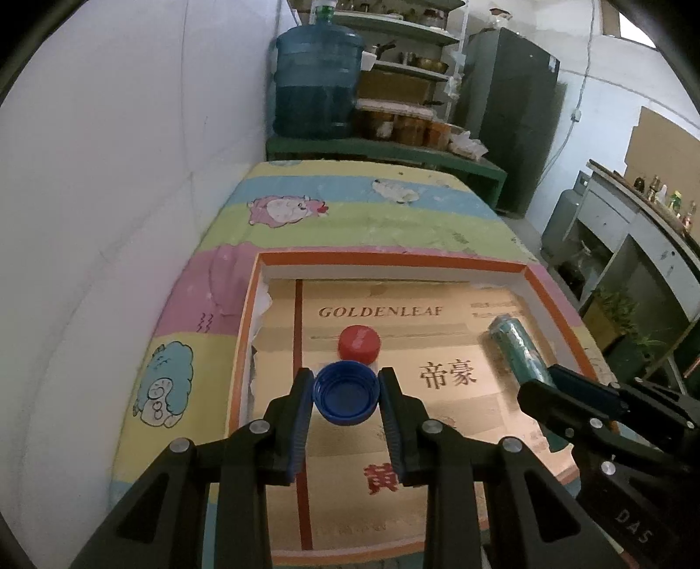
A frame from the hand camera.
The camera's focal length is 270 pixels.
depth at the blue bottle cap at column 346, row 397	11.9 centimeters.
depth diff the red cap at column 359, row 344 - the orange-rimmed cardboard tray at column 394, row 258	-6.4 centimeters.
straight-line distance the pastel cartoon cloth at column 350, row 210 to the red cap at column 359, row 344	24.8 centimeters.
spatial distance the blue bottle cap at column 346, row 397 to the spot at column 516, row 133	215.8 centimeters.
